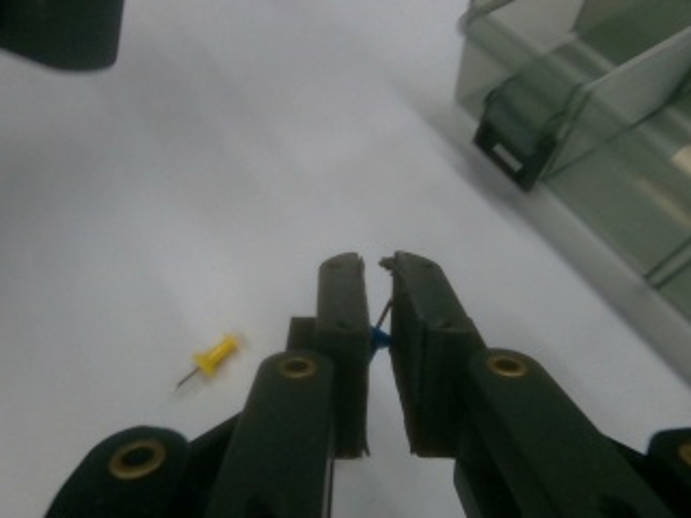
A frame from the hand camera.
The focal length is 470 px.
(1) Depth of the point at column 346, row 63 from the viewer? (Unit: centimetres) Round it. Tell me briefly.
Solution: I'd estimate 20 cm.
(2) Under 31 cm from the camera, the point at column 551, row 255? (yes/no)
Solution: yes
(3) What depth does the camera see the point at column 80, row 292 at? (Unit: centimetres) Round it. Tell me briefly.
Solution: It's 16 cm away.
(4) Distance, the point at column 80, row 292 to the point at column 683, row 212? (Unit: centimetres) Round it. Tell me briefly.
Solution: Close to 18 cm.
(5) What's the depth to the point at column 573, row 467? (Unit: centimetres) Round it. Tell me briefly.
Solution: I'd estimate 5 cm.
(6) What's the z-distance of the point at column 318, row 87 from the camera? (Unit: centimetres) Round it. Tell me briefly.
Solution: Roughly 19 cm from the viewpoint.
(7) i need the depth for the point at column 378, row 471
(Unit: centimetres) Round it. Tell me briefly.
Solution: The camera is 13 cm from the point at column 378, row 471.
